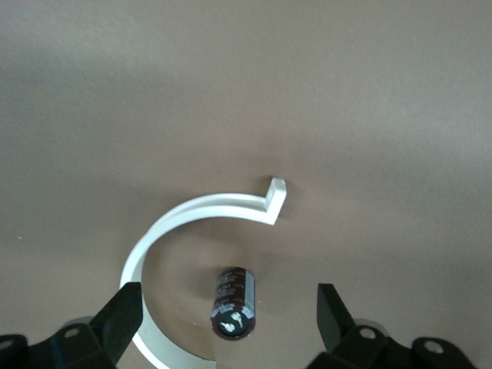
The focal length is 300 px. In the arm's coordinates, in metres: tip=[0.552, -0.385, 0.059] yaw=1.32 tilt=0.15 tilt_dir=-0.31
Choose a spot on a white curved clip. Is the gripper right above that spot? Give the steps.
White curved clip: pixel (161, 351)
Spot straight below the gripper: (235, 249)
Offset right in the picture ≈ -0.061 m
Offset up in the picture ≈ -0.082 m
Picture right, in the arm's axes = (cos(yaw), sin(yaw)) = (cos(1.32), sin(1.32)) = (0.248, 0.969)
Picture up, in the arm's axes = (-sin(yaw), cos(yaw)) = (-0.969, 0.248)
Move = offset right · picture right + offset up · picture up = -0.061 · (0.248, 0.969) + (-0.082) · (-0.969, 0.248) = (0.064, -0.079) m
New position = tip + move = (0.552, -0.385) + (0.064, -0.079) = (0.616, -0.464) m
Distance to move = √(0.064² + (-0.079)²) = 0.102 m
Lined up (within 0.02 m)? 0.102 ≥ 0.02, so no
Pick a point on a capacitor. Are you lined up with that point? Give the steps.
Capacitor: pixel (233, 318)
Spot straight below the gripper: (235, 249)
Offset right in the picture ≈ 0.000 m
Offset up in the picture ≈ -0.027 m
Picture right, in the arm's axes = (cos(yaw), sin(yaw)) = (cos(1.32), sin(1.32)) = (0.248, 0.969)
Picture up, in the arm's axes = (-sin(yaw), cos(yaw)) = (-0.969, 0.248)
Move = offset right · picture right + offset up · picture up = 0.000 · (0.248, 0.969) + (-0.027) · (-0.969, 0.248) = (0.026, -0.007) m
New position = tip + move = (0.552, -0.385) + (0.026, -0.007) = (0.578, -0.392) m
Distance to move = √(0.026² + (-0.007)²) = 0.027 m
Lined up (within 0.02 m)? 0.027 ≥ 0.02, so no
